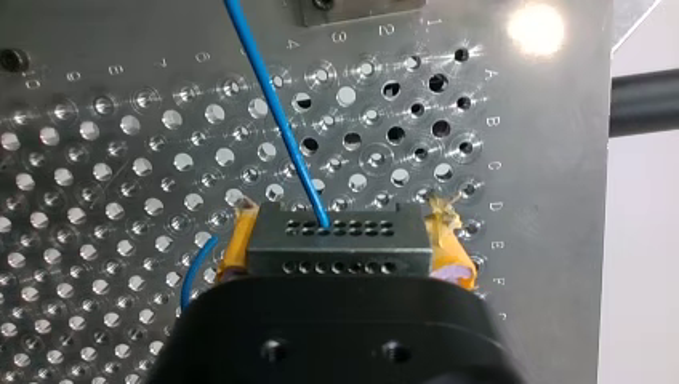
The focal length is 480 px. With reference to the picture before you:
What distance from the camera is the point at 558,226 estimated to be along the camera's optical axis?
0.819 ft

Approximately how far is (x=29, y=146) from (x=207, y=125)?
0.09 meters

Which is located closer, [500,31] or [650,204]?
[500,31]

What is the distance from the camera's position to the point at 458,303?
0.08 metres

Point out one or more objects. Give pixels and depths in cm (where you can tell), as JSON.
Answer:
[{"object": "grey perforated metal connector", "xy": [337, 244], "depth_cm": 10.6}, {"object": "thin blue cable", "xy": [282, 120]}]

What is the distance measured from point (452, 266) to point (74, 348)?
9.64 inches

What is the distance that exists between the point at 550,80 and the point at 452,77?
0.05 metres

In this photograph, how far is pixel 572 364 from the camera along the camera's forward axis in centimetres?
27.9

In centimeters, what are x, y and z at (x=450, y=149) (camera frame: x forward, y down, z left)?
(23.3, -2.7, -5.3)

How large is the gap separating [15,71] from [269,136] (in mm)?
118

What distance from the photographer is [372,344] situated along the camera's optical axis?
0.07m

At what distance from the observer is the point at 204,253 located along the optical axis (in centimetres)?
24.7

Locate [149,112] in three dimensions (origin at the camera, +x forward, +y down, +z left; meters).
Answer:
(0.225, -0.043, 0.089)

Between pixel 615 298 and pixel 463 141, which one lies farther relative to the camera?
pixel 615 298

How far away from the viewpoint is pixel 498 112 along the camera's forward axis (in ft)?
0.75

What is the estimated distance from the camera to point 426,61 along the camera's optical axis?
21.4 centimetres

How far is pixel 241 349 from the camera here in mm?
72

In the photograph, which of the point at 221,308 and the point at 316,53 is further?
the point at 316,53
